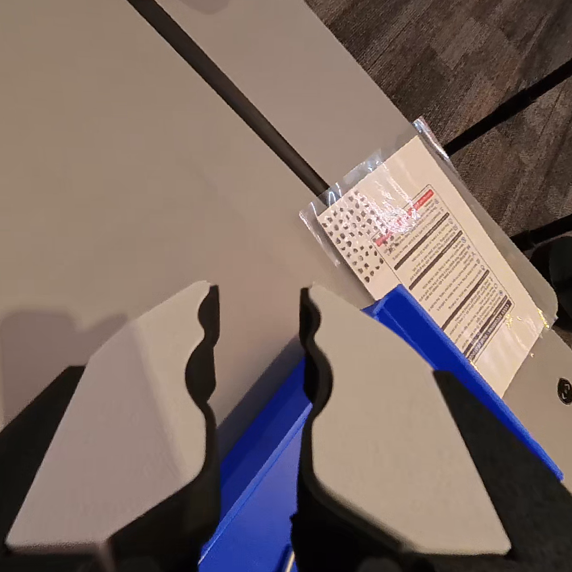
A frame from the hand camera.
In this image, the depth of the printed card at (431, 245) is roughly 520 millimetres.
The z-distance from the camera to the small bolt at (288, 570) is 327 millimetres.
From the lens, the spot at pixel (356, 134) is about 510 millimetres away.
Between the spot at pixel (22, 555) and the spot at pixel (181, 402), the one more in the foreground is the spot at pixel (22, 555).
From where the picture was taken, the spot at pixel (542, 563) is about 59 millimetres away.
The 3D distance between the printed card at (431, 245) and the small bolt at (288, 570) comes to 356 millimetres.
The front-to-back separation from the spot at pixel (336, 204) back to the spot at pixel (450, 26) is 1576 millimetres.
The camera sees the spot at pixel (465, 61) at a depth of 2031 millimetres.
